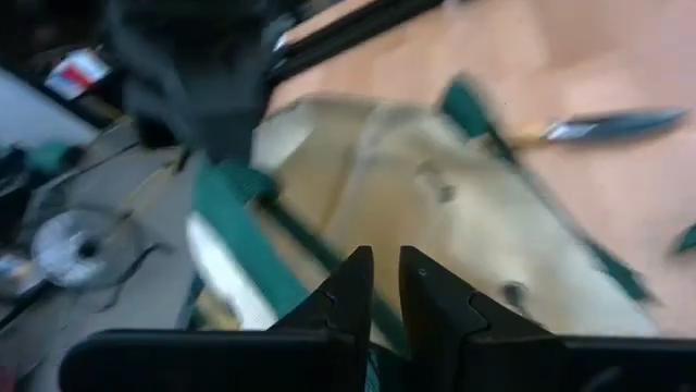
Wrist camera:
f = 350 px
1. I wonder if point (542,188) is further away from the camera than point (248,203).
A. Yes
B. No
A
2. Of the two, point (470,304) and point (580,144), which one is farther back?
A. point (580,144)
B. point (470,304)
A
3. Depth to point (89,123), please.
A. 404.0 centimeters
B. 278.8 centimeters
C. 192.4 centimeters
A
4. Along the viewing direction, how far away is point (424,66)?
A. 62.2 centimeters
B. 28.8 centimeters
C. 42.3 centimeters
C
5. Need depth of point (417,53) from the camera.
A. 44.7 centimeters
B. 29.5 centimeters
A
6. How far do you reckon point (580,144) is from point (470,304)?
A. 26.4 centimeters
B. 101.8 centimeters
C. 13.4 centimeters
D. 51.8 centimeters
A
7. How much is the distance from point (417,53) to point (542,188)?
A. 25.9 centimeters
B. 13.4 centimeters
A
